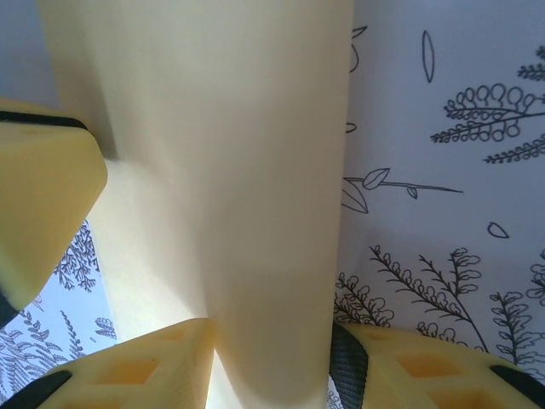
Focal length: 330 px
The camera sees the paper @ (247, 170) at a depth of 7.7 centimeters.
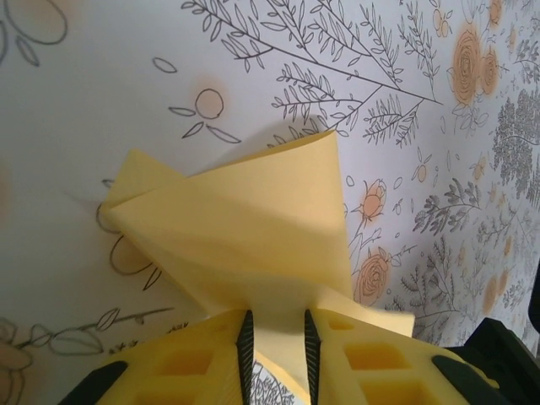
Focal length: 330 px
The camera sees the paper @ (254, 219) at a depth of 10.1 centimeters.
